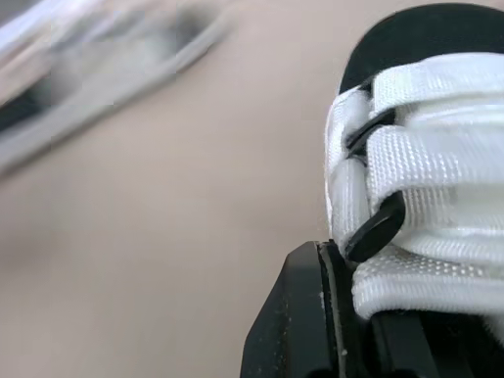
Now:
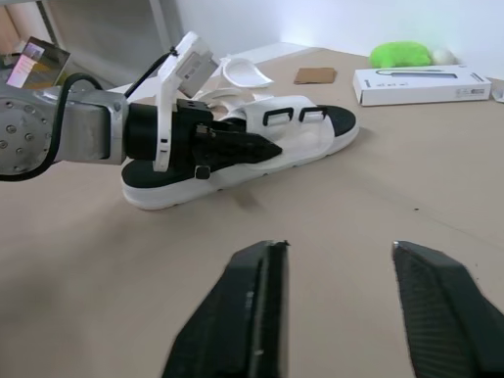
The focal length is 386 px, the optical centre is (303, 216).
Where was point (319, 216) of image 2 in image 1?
[203, 113]
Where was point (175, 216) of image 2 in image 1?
[57, 152]
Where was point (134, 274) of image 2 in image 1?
[12, 226]
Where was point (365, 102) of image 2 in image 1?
out of view
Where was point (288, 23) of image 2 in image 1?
out of view
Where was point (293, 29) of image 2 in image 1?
out of view
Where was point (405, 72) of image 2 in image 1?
out of view
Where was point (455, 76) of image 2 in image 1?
out of view
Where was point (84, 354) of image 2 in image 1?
out of view
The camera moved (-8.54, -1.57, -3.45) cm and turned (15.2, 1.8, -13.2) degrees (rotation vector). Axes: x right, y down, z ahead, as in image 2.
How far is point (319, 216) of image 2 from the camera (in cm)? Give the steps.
In image 1: (203, 113)
Lens distortion: small
Without the rotation = (203, 113) rotated by (-15.2, -1.8, 13.2) degrees = (208, 196)
Shift in x = 208 - 319 = -111 px
Pixels from centre = 208 - 303 = -95 px
Depth = (focal length * move right - pixels from centre * move ahead) / shift = (386 * (-8.54) - (-95) * (-3.45)) / (-111) = (-3296.44 - 327.75) / (-111) = -3624.19 / (-111) = 32.7 cm
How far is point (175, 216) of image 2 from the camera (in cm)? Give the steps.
In image 1: (57, 152)
Lens distortion: small
Without the rotation = (57, 152) rotated by (-15.2, -1.8, 13.2) degrees = (56, 198)
Shift in x = 56 - 175 = -119 px
Pixels from centre = 56 - 303 = -247 px
Depth = (focal length * move right - pixels from centre * move ahead) / shift = (386 * (-8.54) - (-247) * (-3.45)) / (-119) = (-3296.44 - 852.15) / (-119) = -4148.59 / (-119) = 34.9 cm
